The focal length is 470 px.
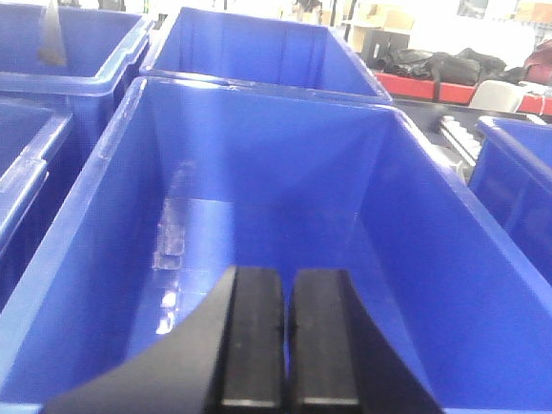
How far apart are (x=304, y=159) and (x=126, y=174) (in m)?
0.26

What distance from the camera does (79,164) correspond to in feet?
1.70

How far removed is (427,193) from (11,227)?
1.276 ft

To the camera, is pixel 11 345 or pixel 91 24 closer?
pixel 11 345

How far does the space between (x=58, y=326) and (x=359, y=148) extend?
45.8cm

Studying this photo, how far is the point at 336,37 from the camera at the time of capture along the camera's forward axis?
3.142 ft

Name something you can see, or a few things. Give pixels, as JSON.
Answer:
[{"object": "bright background clutter", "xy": [437, 63]}]

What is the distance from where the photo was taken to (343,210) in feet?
2.27

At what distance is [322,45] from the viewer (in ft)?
3.40

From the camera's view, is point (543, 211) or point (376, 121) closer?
point (543, 211)

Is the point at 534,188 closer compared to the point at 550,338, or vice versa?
the point at 550,338

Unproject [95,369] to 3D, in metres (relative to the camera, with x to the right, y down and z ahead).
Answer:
(-0.146, 0.132, 0.389)

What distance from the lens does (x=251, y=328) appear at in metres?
0.10

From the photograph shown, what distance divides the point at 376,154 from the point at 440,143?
55.2cm

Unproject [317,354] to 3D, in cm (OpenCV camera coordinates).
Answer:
(0.7, 2.6, 8.4)

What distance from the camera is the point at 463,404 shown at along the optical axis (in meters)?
0.41

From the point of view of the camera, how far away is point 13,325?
24.3cm

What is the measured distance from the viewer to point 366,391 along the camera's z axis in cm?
7.4
